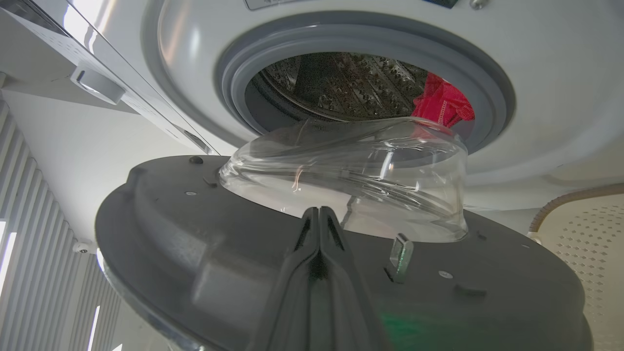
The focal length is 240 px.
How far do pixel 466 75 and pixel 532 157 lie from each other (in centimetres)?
17.3

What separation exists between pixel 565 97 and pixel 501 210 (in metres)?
0.434

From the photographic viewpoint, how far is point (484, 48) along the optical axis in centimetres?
12.5

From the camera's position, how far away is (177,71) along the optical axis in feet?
0.692

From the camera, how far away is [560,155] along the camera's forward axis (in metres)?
0.222

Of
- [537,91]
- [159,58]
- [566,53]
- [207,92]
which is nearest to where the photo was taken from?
[566,53]

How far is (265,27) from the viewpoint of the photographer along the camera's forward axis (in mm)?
143

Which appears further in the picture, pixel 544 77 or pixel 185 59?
pixel 185 59

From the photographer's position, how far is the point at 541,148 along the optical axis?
219 mm

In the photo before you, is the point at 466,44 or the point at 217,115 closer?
the point at 466,44

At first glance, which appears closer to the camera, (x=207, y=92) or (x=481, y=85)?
(x=481, y=85)

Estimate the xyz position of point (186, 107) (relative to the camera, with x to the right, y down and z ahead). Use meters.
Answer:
(-0.151, -0.083, 0.285)

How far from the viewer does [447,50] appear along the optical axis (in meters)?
0.130

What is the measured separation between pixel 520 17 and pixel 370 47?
0.072 meters

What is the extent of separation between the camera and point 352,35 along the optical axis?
13.8 centimetres

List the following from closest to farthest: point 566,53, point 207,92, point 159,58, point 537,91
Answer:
1. point 566,53
2. point 537,91
3. point 159,58
4. point 207,92

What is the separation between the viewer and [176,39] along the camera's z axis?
16.6 centimetres

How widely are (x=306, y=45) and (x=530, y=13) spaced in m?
0.114

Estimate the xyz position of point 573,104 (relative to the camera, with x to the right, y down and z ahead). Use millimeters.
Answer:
(176, -49, 150)

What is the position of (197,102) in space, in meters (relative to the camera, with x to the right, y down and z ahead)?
(-0.131, -0.085, 0.272)

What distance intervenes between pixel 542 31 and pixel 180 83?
0.892 ft

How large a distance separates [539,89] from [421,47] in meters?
0.087

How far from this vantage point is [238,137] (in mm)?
376
